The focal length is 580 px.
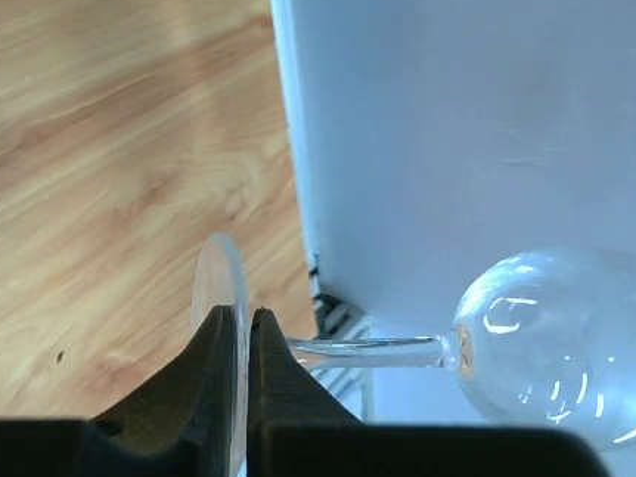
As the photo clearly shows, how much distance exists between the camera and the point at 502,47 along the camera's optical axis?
12.07 inches

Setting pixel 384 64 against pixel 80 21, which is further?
pixel 384 64

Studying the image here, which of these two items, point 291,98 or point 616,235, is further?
point 291,98

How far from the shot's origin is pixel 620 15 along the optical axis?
10.25 inches

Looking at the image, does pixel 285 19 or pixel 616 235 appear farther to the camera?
pixel 285 19

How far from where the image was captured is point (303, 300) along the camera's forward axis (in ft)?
1.418

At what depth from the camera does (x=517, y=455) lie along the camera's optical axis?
0.034 metres

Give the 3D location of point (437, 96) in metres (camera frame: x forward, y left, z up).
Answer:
(0.349, -0.070, 0.084)

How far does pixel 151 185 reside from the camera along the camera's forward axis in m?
0.279

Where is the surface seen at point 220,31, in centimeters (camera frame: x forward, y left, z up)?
(28.1, 4.8, 10.2)

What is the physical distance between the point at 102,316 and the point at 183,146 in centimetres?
9.6

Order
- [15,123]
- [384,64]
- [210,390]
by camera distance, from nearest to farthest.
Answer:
[210,390] < [15,123] < [384,64]

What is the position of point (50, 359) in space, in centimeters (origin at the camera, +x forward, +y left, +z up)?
(26.6, 12.9, -5.8)

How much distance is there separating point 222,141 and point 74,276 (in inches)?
4.14

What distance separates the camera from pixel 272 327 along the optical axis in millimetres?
124

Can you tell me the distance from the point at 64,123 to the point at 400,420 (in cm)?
48.1

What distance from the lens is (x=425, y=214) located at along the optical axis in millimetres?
405

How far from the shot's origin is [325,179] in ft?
1.446

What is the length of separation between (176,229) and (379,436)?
11.08 inches

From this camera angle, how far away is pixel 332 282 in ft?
1.680

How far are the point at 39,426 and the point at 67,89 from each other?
0.225 m

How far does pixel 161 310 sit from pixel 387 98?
0.631ft

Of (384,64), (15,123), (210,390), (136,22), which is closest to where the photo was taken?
(210,390)
